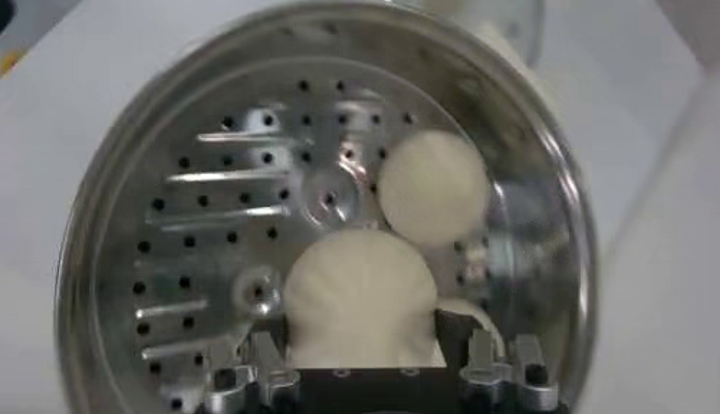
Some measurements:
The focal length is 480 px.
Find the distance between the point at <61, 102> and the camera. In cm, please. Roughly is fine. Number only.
38
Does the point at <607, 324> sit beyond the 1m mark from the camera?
No
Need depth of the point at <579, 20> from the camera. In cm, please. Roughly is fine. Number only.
59
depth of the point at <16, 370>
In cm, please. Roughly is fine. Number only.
35
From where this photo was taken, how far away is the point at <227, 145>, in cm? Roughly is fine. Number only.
28
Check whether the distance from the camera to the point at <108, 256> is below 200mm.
No
